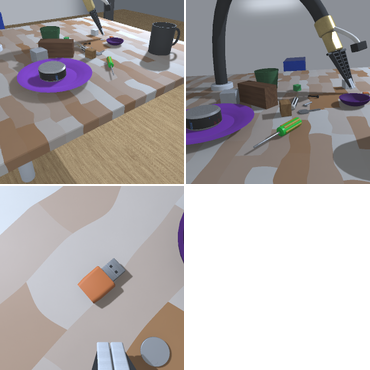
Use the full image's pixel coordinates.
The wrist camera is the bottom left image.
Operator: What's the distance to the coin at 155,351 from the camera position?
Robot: approximately 0.120 meters
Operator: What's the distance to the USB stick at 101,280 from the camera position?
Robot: approximately 0.125 meters
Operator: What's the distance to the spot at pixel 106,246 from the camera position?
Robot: approximately 0.138 meters
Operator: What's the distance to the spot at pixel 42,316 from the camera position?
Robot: approximately 0.131 meters
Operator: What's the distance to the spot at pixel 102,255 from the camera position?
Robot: approximately 0.137 meters
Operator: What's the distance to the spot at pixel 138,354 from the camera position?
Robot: approximately 0.122 meters
